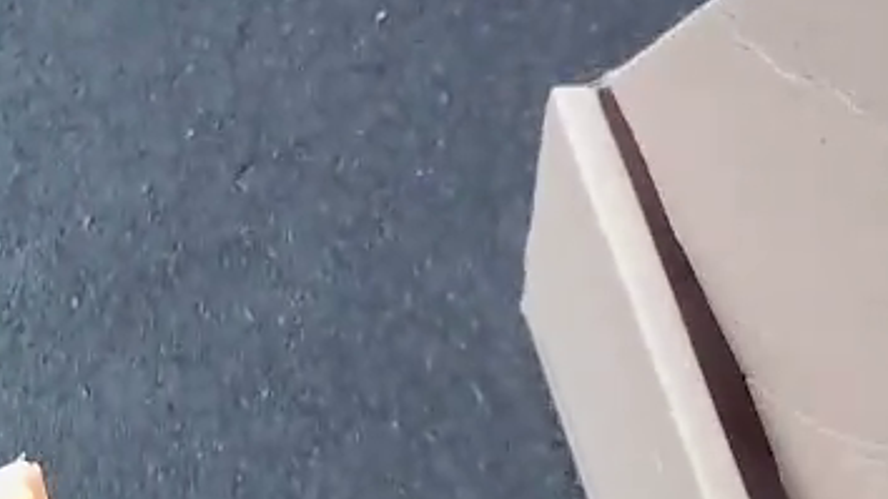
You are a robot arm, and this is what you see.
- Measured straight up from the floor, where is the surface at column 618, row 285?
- 73 mm
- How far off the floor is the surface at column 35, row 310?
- 0 mm
